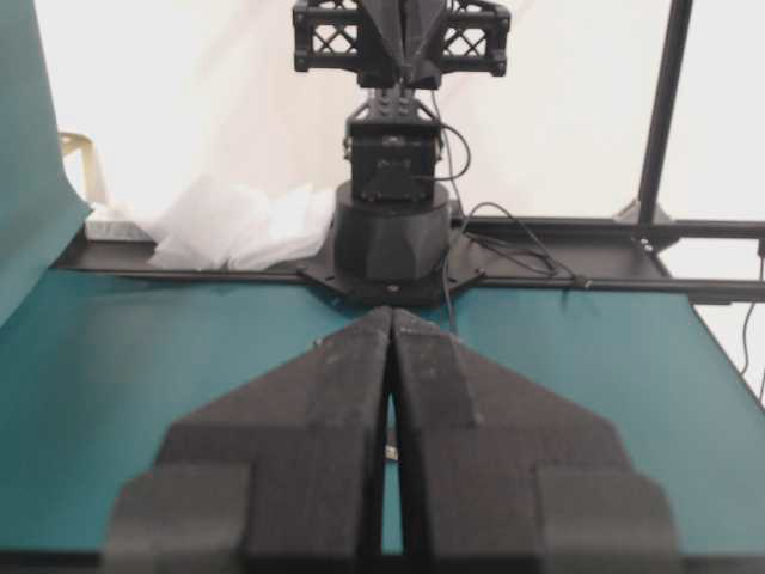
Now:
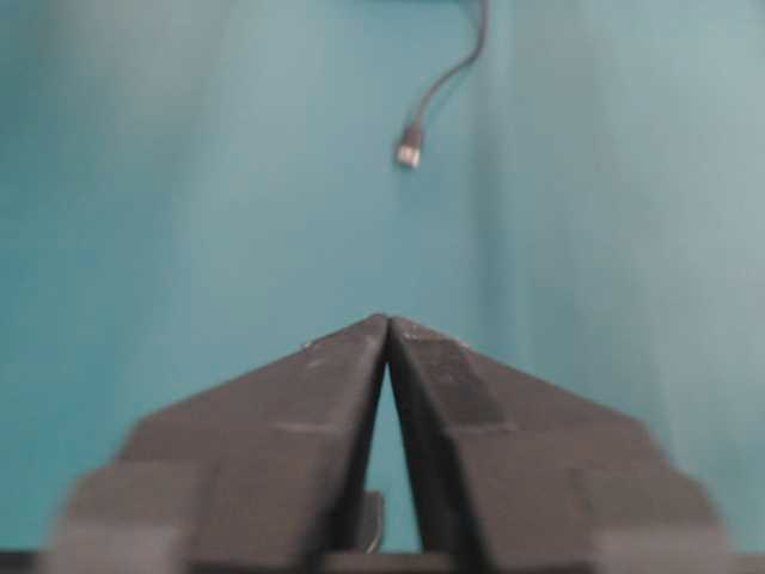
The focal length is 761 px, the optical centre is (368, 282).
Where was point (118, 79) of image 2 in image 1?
[142, 381]
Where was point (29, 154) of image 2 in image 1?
[59, 443]
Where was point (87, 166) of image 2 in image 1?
[109, 453]
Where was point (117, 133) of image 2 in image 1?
[138, 425]
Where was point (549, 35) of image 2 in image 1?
[510, 340]
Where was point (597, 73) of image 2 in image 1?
[553, 370]
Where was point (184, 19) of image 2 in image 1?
[201, 333]
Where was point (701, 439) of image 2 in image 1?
out of view
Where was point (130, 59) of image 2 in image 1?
[154, 364]
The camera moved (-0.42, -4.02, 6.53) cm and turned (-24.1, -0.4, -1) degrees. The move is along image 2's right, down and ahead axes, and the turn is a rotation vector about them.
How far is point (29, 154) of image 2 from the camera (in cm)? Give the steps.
In image 1: (59, 443)
Lens distortion: small
With the camera's turn undone = (59, 443) rotated by (24.1, 0.4, 1) degrees = (65, 113)
Shift in y = 113 - 154 = -41 px
Pixels from centre = 113 - 282 = -169 px
Depth = (focal length * move down - pixels from centre * move ahead) / shift = (761 * (-4.02) - (-169) * 6.53) / (-41) = (-3059.22 - (-1103.57)) / (-41) = -1955.65 / (-41) = 47.7 cm
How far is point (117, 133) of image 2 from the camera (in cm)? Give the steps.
In image 1: (138, 425)
Lens distortion: small
With the camera's turn undone = (138, 425) rotated by (24.1, 0.4, 1) degrees = (142, 96)
Shift in y = 96 - 133 = -37 px
Pixels from centre = 96 - 282 = -186 px
Depth = (focal length * move down - pixels from centre * move ahead) / shift = (761 * (-4.02) - (-186) * 6.53) / (-37) = (-3059.22 - (-1214.58)) / (-37) = -1844.64 / (-37) = 49.9 cm
